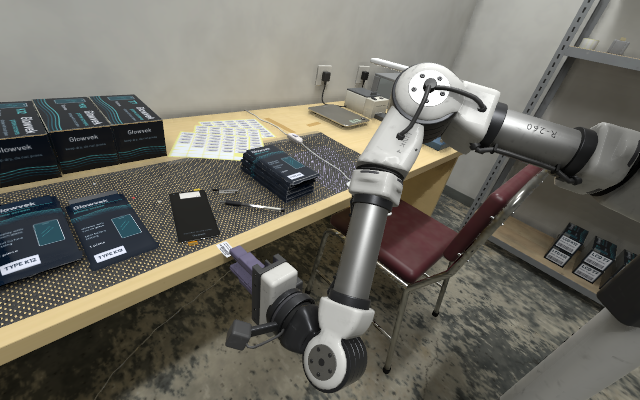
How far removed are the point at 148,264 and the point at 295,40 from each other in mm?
999

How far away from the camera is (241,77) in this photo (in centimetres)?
106.5

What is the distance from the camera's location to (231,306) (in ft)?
4.182

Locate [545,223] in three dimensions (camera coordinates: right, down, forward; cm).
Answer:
(153.1, 16.0, 201.7)

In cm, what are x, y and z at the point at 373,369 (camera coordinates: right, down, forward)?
(20.8, 65.8, 115.2)

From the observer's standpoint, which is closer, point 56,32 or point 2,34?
point 2,34

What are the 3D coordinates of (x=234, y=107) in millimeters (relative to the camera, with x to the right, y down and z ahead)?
(-318, -344, 1106)

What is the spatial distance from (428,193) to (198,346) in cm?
118.1

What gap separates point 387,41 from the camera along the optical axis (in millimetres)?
1519

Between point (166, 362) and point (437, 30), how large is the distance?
2.155 m

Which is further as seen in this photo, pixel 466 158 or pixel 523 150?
pixel 466 158

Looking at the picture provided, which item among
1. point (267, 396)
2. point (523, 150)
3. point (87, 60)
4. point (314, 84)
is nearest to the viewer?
point (523, 150)

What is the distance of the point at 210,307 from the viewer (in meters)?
1.254

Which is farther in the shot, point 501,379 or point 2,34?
point 501,379

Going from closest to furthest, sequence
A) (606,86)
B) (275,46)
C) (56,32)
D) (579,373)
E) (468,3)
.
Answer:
(579,373)
(56,32)
(275,46)
(606,86)
(468,3)

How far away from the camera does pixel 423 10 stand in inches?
62.83

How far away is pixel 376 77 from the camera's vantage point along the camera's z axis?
1.560m

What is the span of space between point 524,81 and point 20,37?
234.0cm

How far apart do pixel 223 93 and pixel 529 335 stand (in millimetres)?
1721

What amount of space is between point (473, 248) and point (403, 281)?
0.279 metres

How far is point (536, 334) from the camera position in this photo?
1424 millimetres

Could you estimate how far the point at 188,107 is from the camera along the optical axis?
988 millimetres

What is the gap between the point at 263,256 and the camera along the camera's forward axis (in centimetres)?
154.6
